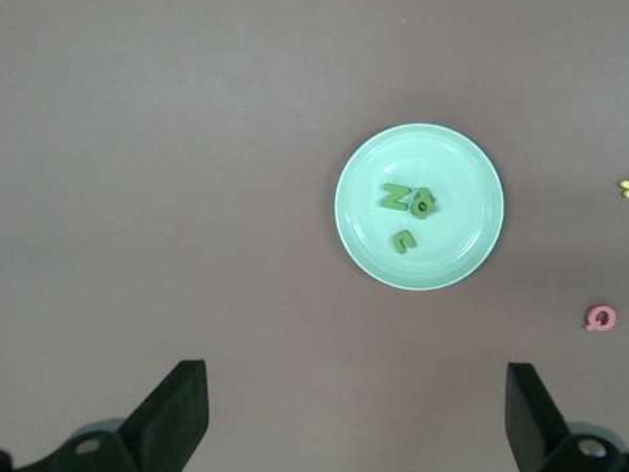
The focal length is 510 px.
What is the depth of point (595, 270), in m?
0.632
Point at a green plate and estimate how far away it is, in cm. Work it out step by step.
Location: (419, 193)
Edge pixels: (419, 123), (419, 290)
Span in the image = 290 - 123 = 167 px
Actual span ≈ 20.0 cm
Depth = focal length × actual span / span in the image = 510 × 20.0 / 167 = 61.1 cm
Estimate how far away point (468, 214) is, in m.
0.621
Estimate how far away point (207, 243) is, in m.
0.644
